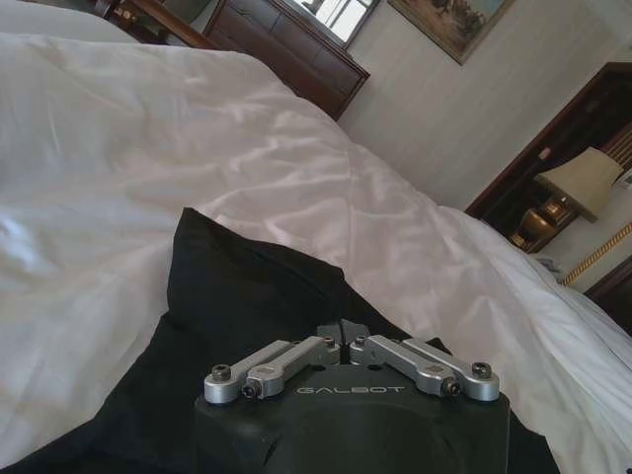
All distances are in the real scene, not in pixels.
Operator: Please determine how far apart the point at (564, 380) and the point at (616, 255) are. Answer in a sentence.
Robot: The estimated distance from the point at (616, 255) to the point at (564, 380) is 181.1cm.
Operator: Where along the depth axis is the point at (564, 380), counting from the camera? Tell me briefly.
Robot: The point at (564, 380) sits 74.5cm from the camera.
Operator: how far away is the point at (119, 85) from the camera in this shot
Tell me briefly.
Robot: The point at (119, 85) appears at a camera distance of 46.4cm.
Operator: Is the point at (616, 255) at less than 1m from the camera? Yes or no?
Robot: no
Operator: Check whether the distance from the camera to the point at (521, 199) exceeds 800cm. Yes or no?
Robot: no
